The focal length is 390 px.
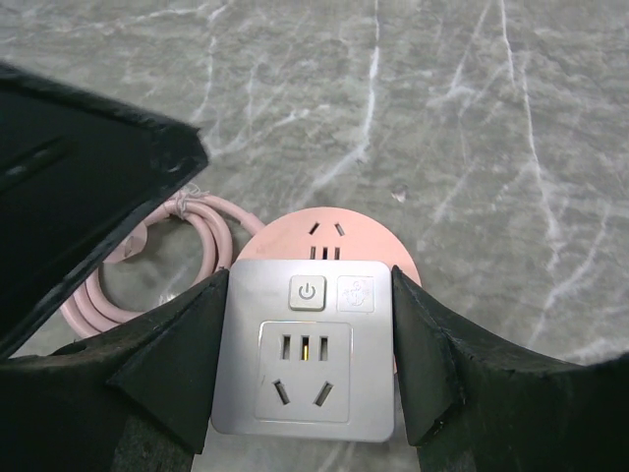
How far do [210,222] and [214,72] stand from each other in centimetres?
13.0

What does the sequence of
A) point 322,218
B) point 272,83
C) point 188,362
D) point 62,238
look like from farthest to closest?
1. point 272,83
2. point 322,218
3. point 188,362
4. point 62,238

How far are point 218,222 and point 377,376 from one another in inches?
5.80

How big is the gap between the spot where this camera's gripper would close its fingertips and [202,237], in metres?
0.112

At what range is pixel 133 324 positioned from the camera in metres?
0.095

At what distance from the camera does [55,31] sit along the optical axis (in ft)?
1.069

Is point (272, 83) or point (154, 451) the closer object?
point (154, 451)

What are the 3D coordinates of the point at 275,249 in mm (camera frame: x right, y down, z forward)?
(-25, 8, 207)

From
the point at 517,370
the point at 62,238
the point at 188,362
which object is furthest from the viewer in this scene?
the point at 188,362

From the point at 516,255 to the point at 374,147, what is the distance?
11.1 centimetres

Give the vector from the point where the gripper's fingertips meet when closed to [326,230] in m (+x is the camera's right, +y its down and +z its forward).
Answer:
(0.008, -0.020, 0.061)

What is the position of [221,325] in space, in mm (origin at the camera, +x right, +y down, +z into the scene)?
(-35, 32, 135)

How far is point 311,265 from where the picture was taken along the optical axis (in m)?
0.145

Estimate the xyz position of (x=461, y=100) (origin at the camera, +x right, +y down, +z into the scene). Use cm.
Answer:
(9.8, -9.4, 27.0)

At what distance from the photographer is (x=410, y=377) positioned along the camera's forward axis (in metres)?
0.111

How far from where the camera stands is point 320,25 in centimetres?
30.8

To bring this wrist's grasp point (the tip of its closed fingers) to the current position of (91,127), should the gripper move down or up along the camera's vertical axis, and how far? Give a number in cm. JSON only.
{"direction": "up", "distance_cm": 4.2}

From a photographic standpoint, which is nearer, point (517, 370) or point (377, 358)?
point (517, 370)

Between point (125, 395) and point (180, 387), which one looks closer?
point (125, 395)

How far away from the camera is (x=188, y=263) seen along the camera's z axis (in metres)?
0.238

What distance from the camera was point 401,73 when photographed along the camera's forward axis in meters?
0.283

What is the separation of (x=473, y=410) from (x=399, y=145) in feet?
0.714

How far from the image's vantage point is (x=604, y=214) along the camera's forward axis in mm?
232

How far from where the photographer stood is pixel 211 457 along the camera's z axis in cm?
19.7

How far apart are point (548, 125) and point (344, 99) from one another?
5.53 inches

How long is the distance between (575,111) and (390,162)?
0.437ft

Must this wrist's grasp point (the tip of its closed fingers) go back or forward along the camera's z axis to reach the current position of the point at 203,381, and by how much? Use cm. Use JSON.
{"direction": "back", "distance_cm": 3.1}
